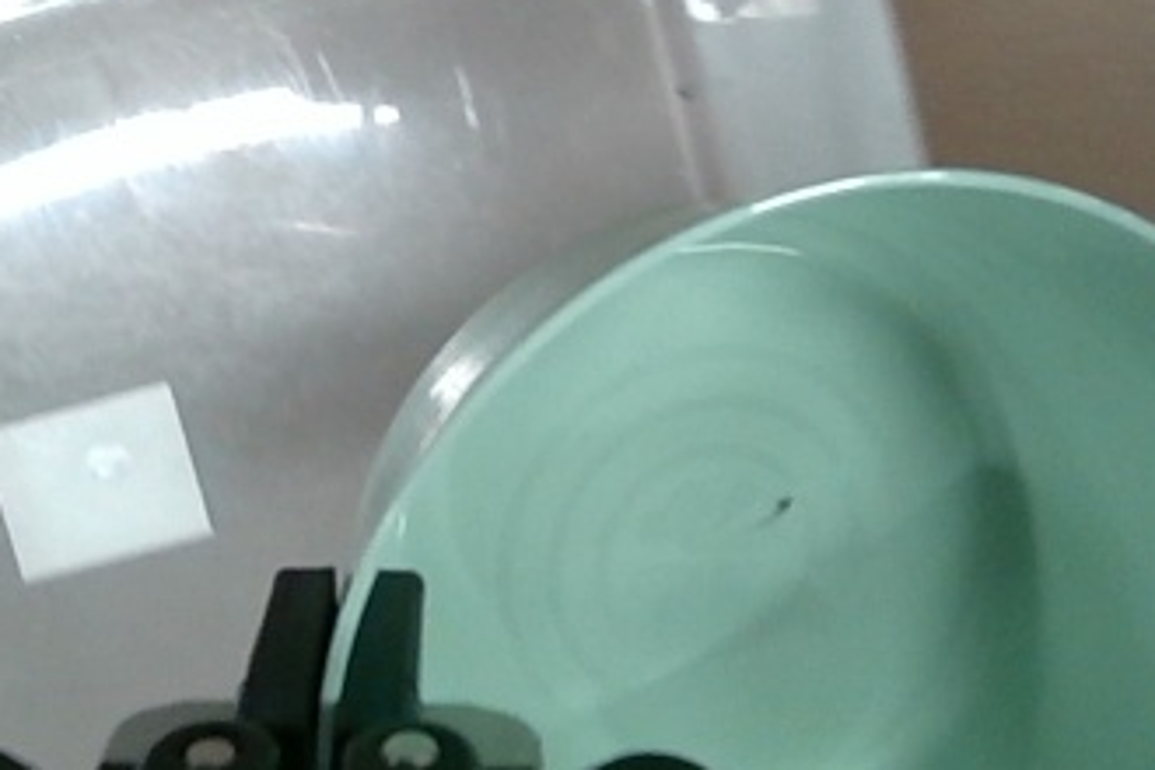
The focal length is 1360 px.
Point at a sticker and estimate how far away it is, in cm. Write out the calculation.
Location: (92, 481)
Edge pixels: (1, 512), (189, 458)
Size in pixels = √((189 − 1)² + (512 − 458)²) = 196 px
Real size ≈ 4.5 cm
Depth = focal length × real size ÷ size in pixels = 1360 × 4.5 ÷ 196 = 31.2 cm
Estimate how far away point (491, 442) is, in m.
0.185
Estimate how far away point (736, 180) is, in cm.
29.7
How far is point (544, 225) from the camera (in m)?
0.298
